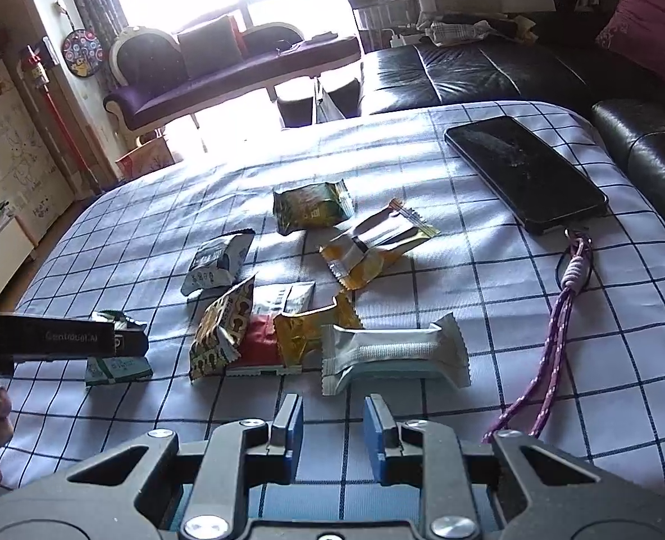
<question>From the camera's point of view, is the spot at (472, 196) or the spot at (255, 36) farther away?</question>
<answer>The spot at (255, 36).</answer>
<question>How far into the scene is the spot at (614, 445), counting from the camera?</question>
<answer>Approximately 15.8 centimeters.</answer>
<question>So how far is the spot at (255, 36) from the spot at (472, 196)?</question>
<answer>Approximately 276.7 centimeters.</answer>
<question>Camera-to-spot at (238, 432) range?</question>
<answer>Approximately 8.7 centimeters.</answer>
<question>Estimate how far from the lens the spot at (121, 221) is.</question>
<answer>Approximately 45.4 centimeters.</answer>
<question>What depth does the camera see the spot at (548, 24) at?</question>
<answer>Approximately 153.4 centimeters.</answer>
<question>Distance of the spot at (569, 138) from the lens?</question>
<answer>Approximately 34.5 centimeters.</answer>
